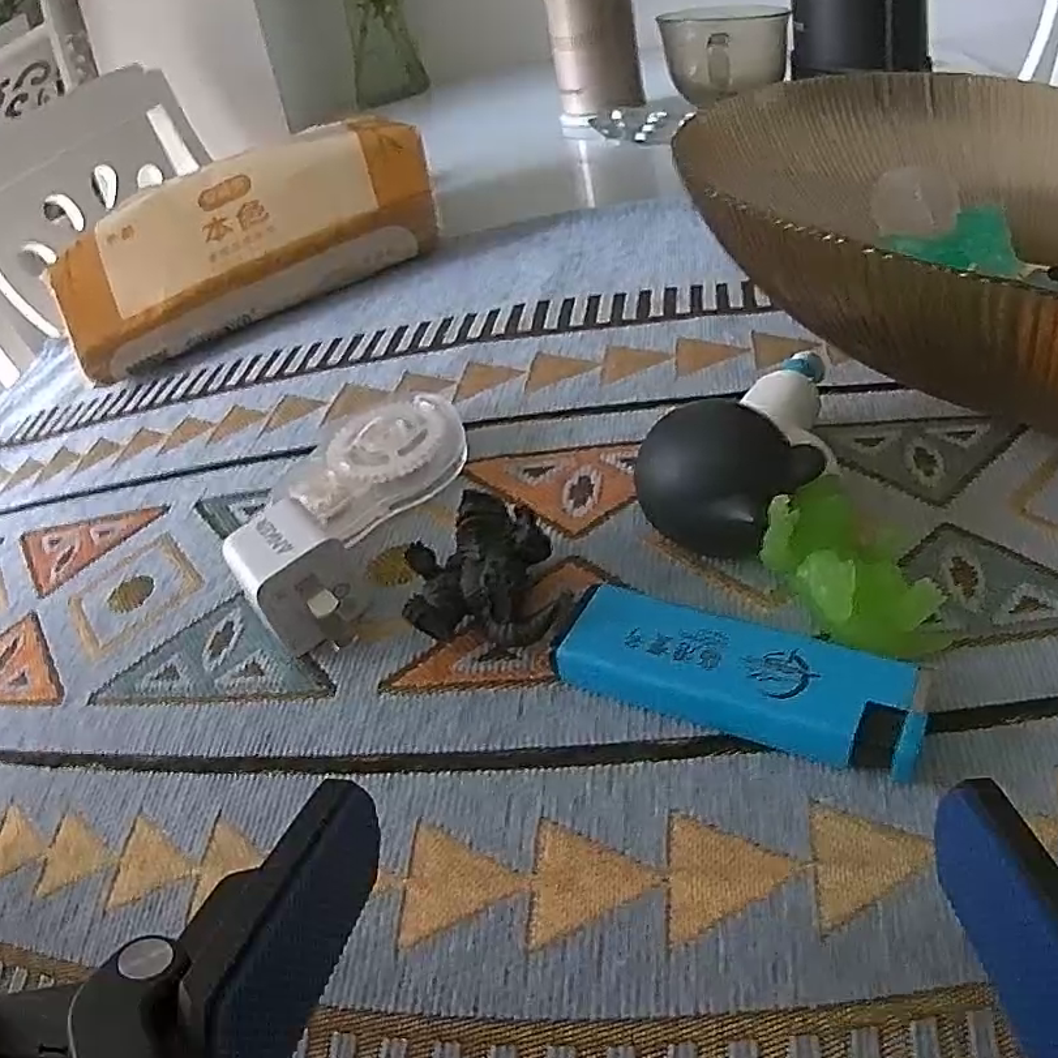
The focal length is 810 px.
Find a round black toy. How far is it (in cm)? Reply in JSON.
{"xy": [722, 484], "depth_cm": 18.0}
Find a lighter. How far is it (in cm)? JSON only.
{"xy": [741, 680], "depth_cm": 15.9}
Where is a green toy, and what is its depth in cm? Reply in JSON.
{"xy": [852, 582], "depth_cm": 16.4}
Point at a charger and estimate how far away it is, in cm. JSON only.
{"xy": [291, 569], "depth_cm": 17.9}
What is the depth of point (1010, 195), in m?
0.31
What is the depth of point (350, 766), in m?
0.17
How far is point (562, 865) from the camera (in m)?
0.15
